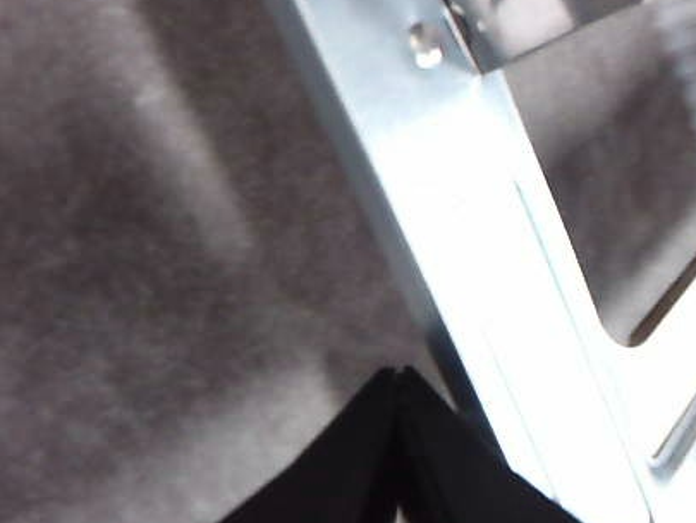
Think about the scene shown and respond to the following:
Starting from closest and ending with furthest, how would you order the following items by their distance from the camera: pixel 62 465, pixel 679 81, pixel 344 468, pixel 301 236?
pixel 344 468 < pixel 62 465 < pixel 301 236 < pixel 679 81

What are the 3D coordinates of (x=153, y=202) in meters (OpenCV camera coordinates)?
(-0.032, -0.010, 0.130)

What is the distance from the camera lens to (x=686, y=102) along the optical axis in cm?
23.7

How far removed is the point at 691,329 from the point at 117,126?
4.36 inches

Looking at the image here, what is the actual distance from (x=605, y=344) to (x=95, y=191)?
0.084 m

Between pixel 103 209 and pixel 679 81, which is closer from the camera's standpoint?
pixel 103 209

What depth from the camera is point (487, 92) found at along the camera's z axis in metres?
0.107

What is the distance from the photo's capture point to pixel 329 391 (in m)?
0.153

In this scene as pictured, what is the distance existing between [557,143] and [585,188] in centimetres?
1.7

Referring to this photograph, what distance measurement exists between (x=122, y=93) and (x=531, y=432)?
0.082 metres

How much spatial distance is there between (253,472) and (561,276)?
6.6 cm

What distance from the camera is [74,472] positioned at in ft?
0.405

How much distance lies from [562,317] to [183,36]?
3.06 inches

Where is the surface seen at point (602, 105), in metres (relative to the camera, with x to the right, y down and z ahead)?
(0.070, -0.043, 0.209)

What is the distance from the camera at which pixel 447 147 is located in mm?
103

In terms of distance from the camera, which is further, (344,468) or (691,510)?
(691,510)

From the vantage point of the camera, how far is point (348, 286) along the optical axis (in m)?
0.156

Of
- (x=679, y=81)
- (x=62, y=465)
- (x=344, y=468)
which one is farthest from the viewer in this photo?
(x=679, y=81)

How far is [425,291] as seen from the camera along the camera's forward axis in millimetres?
102

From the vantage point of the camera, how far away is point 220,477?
5.46 inches

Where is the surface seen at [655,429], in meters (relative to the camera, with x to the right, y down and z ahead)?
(0.055, 0.030, 0.139)

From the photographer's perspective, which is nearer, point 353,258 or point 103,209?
point 103,209

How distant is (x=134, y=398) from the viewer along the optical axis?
12.9 centimetres
